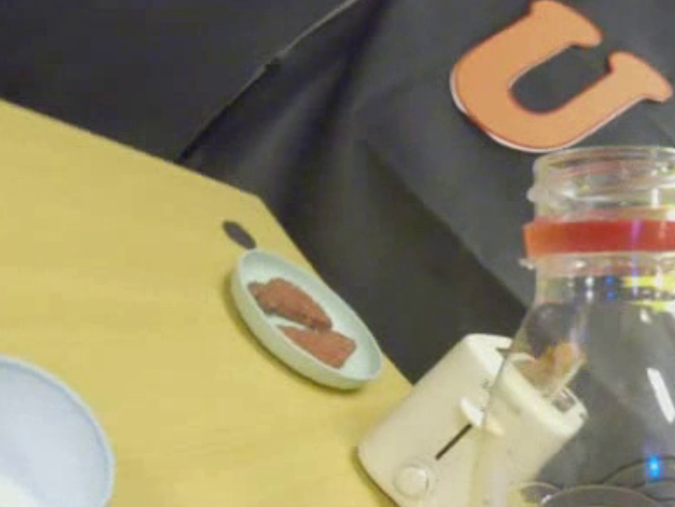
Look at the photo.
Need the farther of the toaster seen at 436,434 and the surface at 674,99 from the camera. Answer in a sentence. -> The surface at 674,99 is more distant.
Straight-line distance, the surface at 288,85 to the toaster seen at 436,434? [cm] Roughly is fine. Tell me briefly. -> Just about 88 cm.
How far does the surface at 288,85 lie from the point of view of this shot? [cm] Roughly is fine. Answer in a sentence. -> I'd estimate 110 cm.
From this vantage point, how far off is the surface at 186,506? [cm] Roughly is fine. Answer in a sentence. -> The depth is 35 cm.
Using depth, how far is the surface at 674,99 from the surface at 186,506? [cm] Roughly is fine. Answer in a sentence. -> They're about 94 cm apart.
What's the distance from my viewpoint to the surface at 642,308? [cm] Roughly is fine. Tell me briefly. -> About 8 cm.
